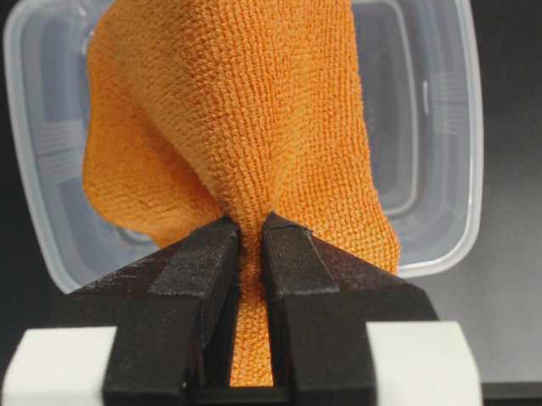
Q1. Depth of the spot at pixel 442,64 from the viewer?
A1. About 27.1 centimeters.

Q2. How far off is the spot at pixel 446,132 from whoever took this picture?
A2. About 27.7 centimeters.

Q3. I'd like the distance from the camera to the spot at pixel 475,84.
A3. About 26.6 centimeters.

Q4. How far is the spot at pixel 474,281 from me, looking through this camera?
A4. About 30.5 centimeters.

